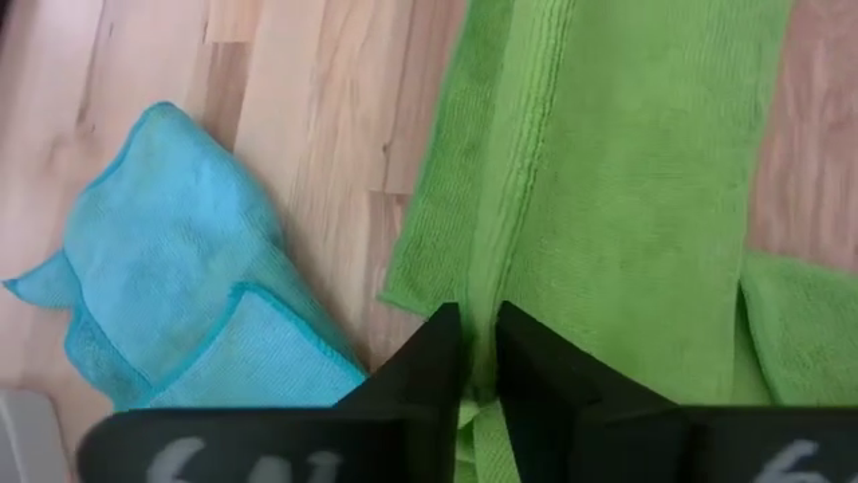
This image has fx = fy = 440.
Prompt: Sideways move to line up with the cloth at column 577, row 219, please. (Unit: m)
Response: right 0.048

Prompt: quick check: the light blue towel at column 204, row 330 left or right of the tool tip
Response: left

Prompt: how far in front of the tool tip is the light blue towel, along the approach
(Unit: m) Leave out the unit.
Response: 0.092

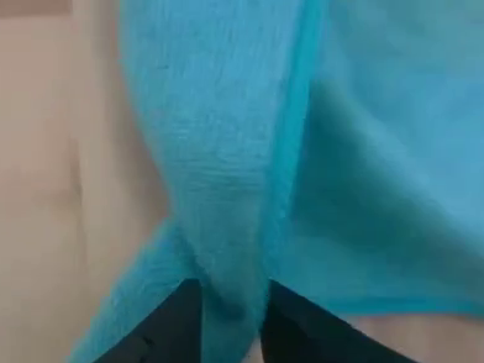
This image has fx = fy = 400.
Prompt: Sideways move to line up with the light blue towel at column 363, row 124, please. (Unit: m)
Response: right 0.048

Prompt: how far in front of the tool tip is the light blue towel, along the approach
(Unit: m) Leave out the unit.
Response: 0.043

